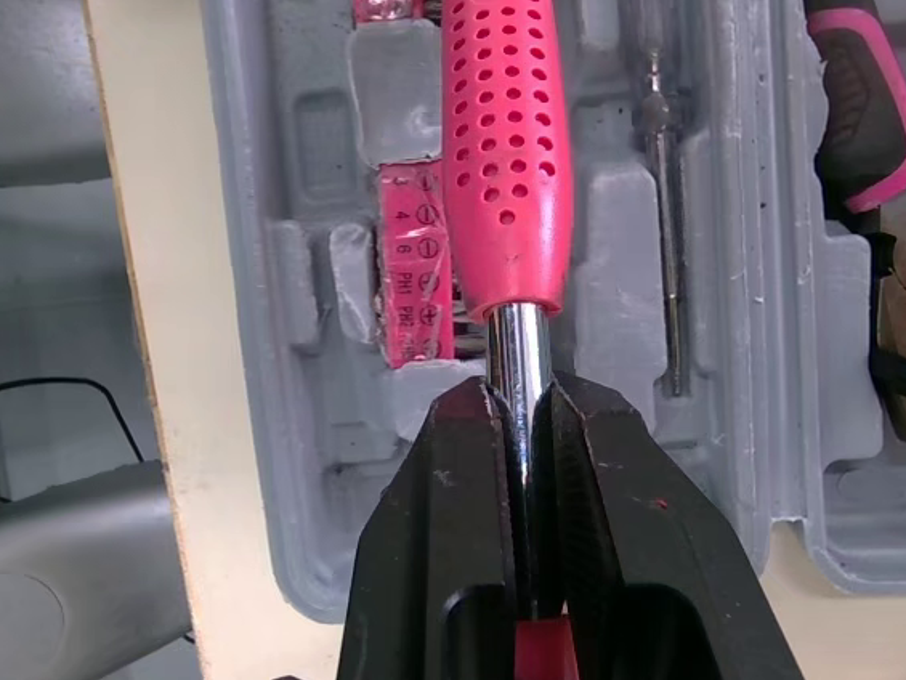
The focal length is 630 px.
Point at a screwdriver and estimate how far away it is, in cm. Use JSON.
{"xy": [505, 125], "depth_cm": 9.7}
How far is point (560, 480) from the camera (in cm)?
8.1
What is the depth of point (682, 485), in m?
0.067
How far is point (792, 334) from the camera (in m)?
0.133
